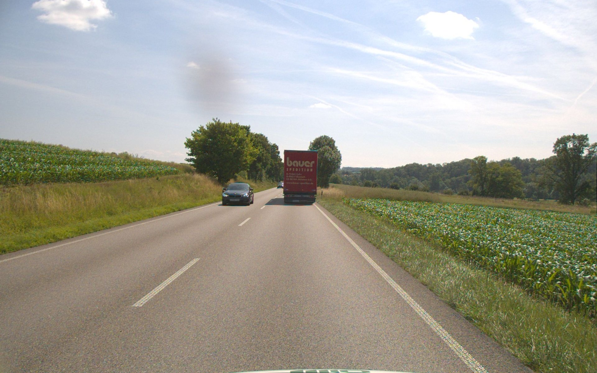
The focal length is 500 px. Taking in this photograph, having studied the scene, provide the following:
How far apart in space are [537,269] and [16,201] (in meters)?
15.0

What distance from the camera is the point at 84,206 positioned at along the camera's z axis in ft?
63.5

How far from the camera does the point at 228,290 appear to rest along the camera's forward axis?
285 inches

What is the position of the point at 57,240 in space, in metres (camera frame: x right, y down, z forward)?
(-6.20, 1.38, 12.65)

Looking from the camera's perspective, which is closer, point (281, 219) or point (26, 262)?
point (26, 262)

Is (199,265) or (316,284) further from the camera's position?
(199,265)

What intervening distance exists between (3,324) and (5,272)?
3.53 meters

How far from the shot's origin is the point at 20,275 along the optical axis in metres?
8.08

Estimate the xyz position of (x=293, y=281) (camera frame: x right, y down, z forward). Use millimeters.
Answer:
(-155, 1468, 7912)

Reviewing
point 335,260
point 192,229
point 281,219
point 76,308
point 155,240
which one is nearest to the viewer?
point 76,308

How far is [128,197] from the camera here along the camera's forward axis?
26.8 m

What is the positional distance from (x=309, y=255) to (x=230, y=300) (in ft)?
14.1

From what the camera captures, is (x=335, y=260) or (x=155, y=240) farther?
(x=155, y=240)

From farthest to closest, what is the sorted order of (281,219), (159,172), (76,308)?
(159,172)
(281,219)
(76,308)

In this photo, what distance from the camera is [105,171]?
31518 millimetres

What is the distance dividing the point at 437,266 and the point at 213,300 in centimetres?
451

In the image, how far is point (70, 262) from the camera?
944 centimetres

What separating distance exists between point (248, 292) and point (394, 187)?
190ft

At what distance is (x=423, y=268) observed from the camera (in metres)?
8.94

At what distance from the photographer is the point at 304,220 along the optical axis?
20.8m

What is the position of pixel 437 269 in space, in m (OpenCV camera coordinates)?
(2.37, 1.45, 8.89)

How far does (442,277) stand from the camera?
8.06m

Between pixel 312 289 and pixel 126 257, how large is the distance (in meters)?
4.68
